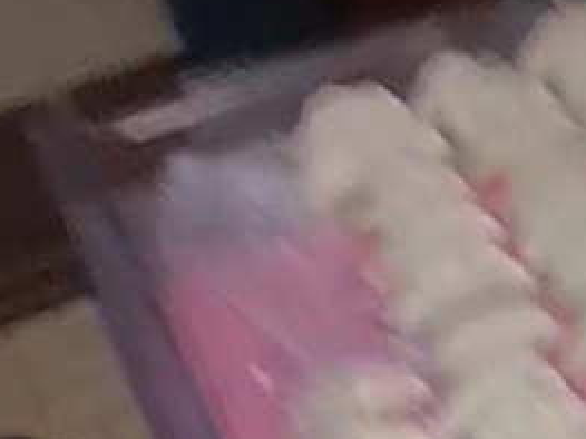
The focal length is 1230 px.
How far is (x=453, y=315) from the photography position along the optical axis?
62.7 centimetres

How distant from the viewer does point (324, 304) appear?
0.648 meters

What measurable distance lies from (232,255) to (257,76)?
4.98 inches

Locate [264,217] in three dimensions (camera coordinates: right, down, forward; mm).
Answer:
(-15, -1, 690)

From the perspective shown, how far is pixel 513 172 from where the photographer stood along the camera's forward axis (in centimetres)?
70.1

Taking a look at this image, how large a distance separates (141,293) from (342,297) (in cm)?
10.2

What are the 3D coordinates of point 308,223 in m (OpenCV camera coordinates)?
(0.009, 0.003, 0.686)

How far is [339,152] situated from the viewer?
0.713 meters

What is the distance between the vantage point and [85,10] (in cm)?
159.2

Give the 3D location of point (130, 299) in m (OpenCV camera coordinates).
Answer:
(-0.081, 0.041, 0.641)

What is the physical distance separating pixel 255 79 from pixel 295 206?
0.297 feet

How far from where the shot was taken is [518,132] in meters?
0.703

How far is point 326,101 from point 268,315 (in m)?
0.153

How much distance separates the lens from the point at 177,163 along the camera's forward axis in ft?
2.314

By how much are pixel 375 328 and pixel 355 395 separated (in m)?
0.054

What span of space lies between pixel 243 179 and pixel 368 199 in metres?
0.071

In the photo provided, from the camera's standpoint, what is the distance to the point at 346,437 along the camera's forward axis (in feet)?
1.854

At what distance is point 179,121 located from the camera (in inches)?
29.35
